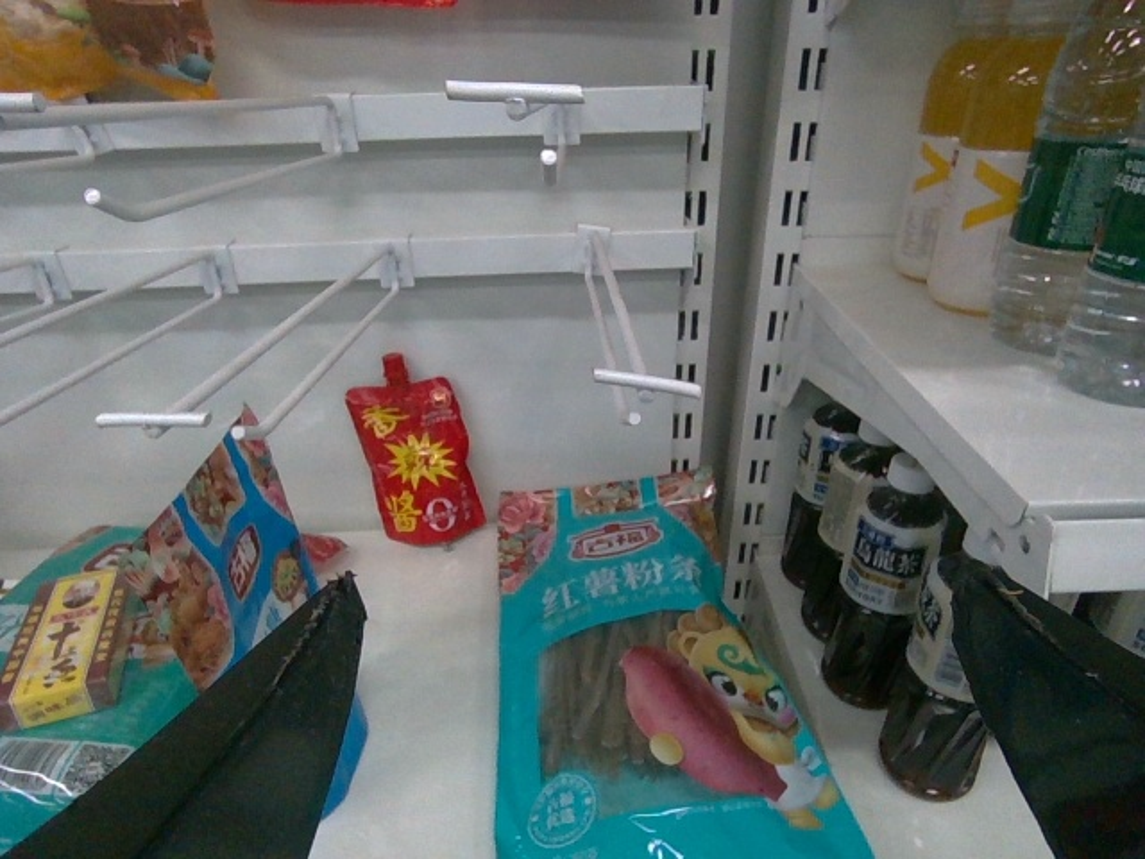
**Can I get the width of the small red pouch located at (419, 471)?**
About 90 millimetres.

**In the real world, how long is the small red pouch located at (419, 471)?**
About 178 millimetres.

**Work out how far the teal snack bag located at (661, 716) is from the camera's viewpoint.**
About 433 millimetres.

**the depth at the small red pouch located at (419, 471)?**
About 631 millimetres.

